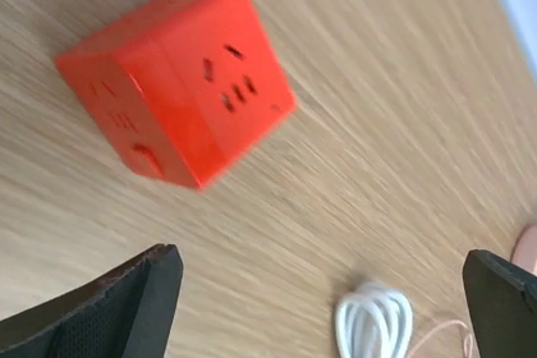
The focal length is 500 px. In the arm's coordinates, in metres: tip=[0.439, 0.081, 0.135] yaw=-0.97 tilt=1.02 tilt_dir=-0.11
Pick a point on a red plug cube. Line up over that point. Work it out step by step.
Red plug cube: pixel (182, 83)
Spot straight below the gripper: (130, 206)
Offset right in the picture ≈ -0.008 m, ignoring height (the point only appears right of the landing spot because of the viewpoint)
Offset up in the picture ≈ 0.053 m
Picture right, in the arm's axes = (cos(yaw), sin(yaw)) = (cos(-0.97), sin(-0.97)) = (0.565, -0.825)
Picture up, in the arm's axes = (-sin(yaw), cos(yaw)) = (0.825, 0.565)
Move = offset right × picture right + offset up × picture up = -0.008 × (0.565, -0.825) + 0.053 × (0.825, 0.565) = (0.039, 0.037) m
Target = tip + move = (0.439, 0.081) + (0.039, 0.037) = (0.478, 0.118) m
Length of the move = √(0.039² + 0.037²) = 0.054 m
Lined up before the move (within 0.02 m)? 0.054 ≥ 0.02, so no
